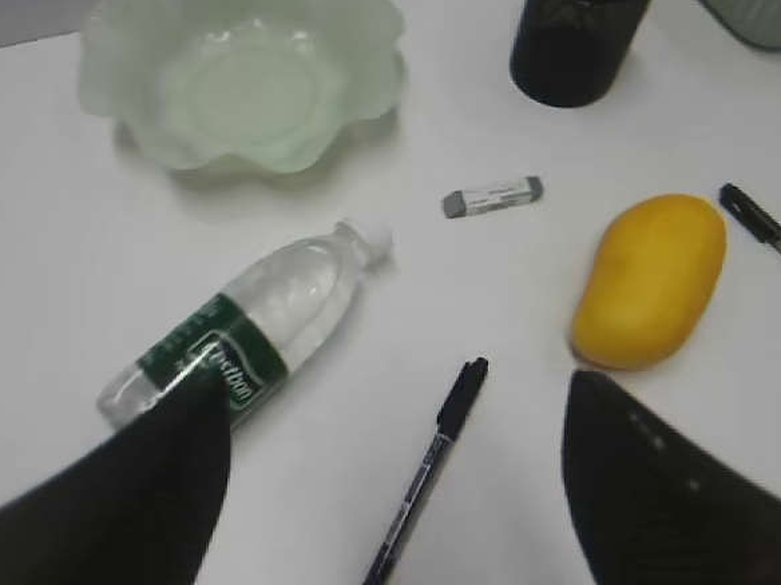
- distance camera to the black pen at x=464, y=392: 36.1cm
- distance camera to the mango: 35.4cm
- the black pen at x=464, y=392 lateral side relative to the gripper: right
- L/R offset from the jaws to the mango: right by 14.7cm
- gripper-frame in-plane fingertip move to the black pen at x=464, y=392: right by 4.3cm, then down by 13.5cm
